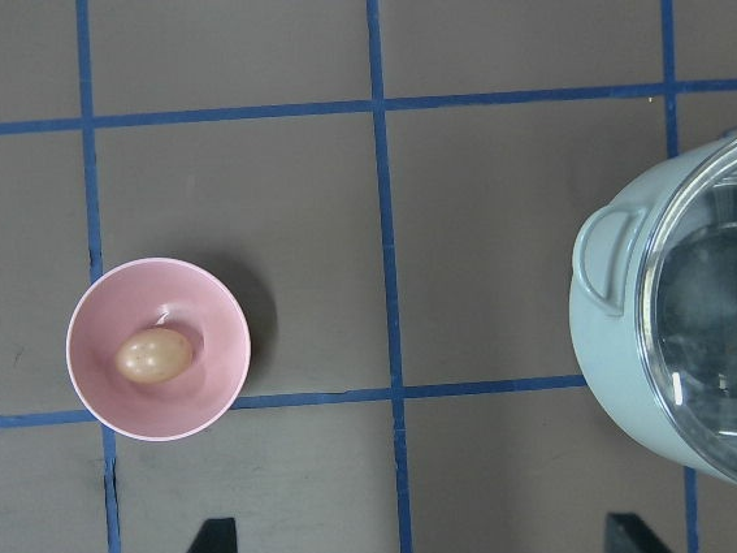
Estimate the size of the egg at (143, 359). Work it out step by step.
Actual size ≈ 6.0 cm
Endpoints: (117, 370), (190, 342)
Size in pixels = √((190 − 117)² + (370 − 342)²) = 78 px
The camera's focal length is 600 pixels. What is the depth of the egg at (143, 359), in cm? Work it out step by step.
Distance = focal length × actual size ÷ size in pixels = 600 × 6.0 ÷ 78 = 46.2 cm
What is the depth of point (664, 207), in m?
0.363
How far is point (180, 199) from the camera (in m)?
0.495
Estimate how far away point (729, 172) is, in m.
0.372
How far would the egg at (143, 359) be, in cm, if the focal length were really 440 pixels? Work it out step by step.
Distance = focal length × actual size ÷ size in pixels = 440 × 6.0 ÷ 78 = 33.8 cm
